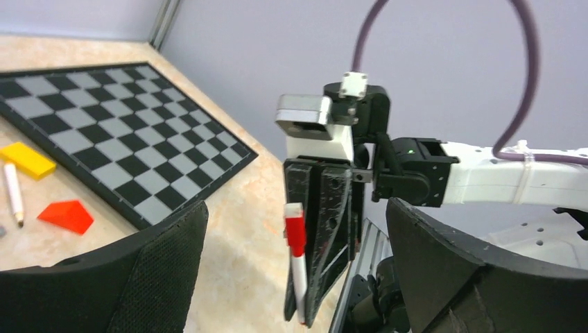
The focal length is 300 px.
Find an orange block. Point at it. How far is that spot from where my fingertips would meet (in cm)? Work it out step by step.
Where the fingertips would meet: at (299, 205), depth ≈ 14.9 cm
Orange block: at (66, 214), depth ≈ 32.8 cm
Ahead = object depth - fingertip depth = 32.8 - 14.9 = 17.9 cm
Right of the fingertips ≈ -25.8 cm
Down from the fingertips ≈ 3.4 cm
Straight-line distance = sqrt(ahead^2 + right^2 + down^2) = sqrt(17.9^2 + (-25.8)^2 + 3.4^2) = 31.6 cm
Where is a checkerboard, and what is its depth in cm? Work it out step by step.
Pixel: (109, 118)
Opposite edges: (51, 70), (205, 197)
Span in pixels = sqrt((205 - 51)^2 + (197 - 70)^2) = 200 px
Actual span ≈ 31.1 cm
Distance = focal length * actual span / span in pixels = 300 * 31.1 / 200 = 46.6 cm
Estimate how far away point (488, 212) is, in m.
0.672
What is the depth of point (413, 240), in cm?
11.3
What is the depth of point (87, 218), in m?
0.351
